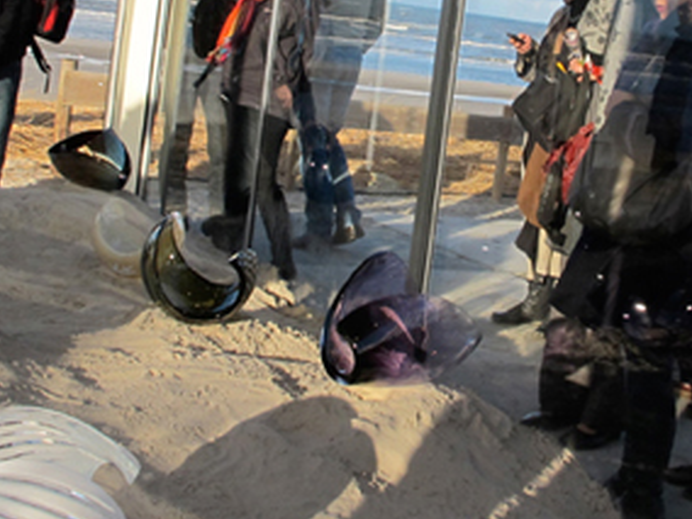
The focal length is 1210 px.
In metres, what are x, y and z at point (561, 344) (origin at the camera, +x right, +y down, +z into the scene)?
(0.74, 0.29, 4.17)

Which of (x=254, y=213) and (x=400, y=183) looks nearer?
(x=400, y=183)

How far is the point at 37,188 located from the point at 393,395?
3.65 meters

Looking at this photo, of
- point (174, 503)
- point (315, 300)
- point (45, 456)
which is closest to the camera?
point (45, 456)

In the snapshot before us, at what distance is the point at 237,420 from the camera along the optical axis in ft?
12.9

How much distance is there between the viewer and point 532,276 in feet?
14.1

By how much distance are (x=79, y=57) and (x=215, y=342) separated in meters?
4.44

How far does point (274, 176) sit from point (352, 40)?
967 mm

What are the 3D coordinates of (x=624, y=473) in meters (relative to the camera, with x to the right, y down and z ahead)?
(0.88, 0.67, 3.86)

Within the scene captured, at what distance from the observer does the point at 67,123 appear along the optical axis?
8521 mm

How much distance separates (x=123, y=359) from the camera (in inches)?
177

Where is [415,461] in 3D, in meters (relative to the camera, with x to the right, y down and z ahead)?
(0.22, 0.62, 3.81)

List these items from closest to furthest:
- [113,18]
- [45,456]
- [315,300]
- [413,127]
[45,456] → [413,127] → [315,300] → [113,18]

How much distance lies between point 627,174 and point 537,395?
3.07 feet

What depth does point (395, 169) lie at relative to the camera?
5254 mm

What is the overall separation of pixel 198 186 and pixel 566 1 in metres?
3.66

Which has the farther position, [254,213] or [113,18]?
[113,18]

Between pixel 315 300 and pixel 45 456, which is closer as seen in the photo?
pixel 45 456

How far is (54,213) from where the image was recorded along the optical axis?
6.63 meters

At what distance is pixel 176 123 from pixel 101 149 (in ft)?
2.68

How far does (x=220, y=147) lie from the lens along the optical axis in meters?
6.89

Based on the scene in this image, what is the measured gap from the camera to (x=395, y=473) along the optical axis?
375 cm

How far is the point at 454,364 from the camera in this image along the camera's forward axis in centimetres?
423
